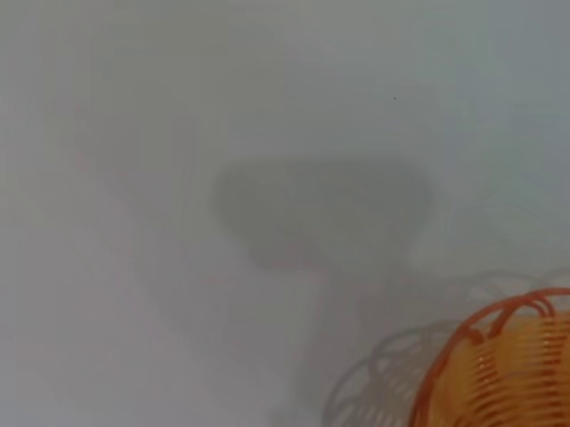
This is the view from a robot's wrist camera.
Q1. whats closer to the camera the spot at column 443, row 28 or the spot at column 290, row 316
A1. spot at column 290, row 316

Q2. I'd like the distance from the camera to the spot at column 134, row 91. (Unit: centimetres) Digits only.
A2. 29.7

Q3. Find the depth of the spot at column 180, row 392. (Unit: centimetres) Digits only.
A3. 22.9

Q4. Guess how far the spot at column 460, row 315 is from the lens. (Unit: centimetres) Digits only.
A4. 24.8

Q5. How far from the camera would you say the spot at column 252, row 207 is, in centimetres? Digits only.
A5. 26.9

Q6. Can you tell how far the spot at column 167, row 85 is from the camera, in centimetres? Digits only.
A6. 30.0

